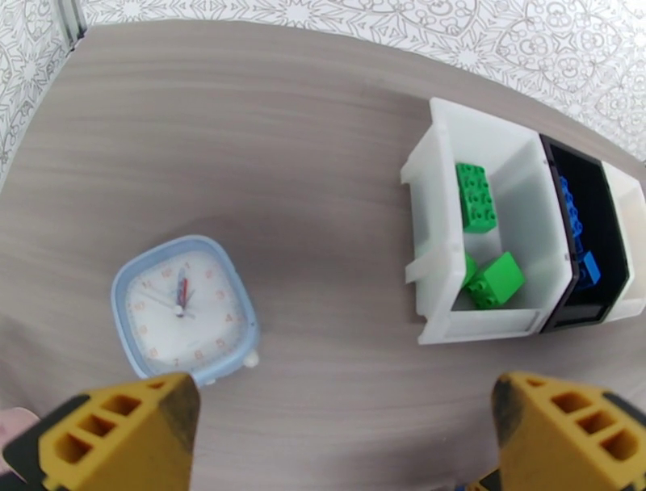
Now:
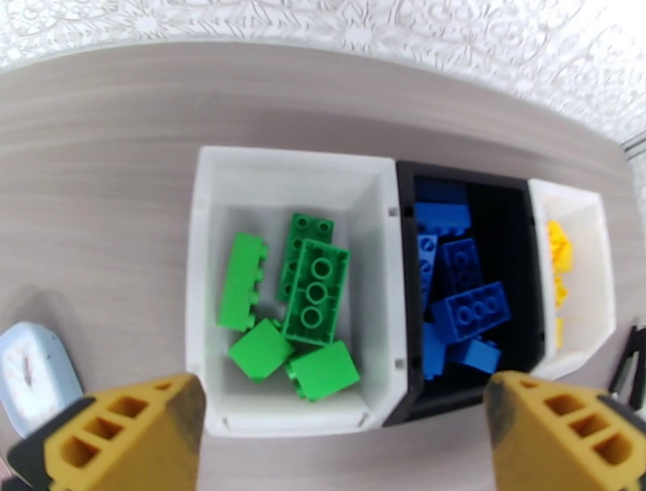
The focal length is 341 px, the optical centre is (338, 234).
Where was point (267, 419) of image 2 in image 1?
[478, 317]
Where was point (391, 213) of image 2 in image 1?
[544, 162]
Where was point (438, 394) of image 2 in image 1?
[571, 306]
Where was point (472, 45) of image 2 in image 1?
[544, 74]
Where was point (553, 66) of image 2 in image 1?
[596, 93]
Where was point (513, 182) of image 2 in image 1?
[594, 160]
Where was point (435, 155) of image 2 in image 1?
hidden
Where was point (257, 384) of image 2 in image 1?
hidden
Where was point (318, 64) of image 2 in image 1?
[447, 73]
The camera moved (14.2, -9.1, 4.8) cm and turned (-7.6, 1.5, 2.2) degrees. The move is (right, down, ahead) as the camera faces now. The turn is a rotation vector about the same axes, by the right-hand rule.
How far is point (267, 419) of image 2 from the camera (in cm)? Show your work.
Same point in image 1: (478, 317)
Lens distortion: too large to triangulate
Estimated depth ≈ 18.6 cm
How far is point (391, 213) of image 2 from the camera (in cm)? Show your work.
Same point in image 1: (544, 162)
Lens distortion: too large to triangulate
Estimated depth ≈ 20.1 cm
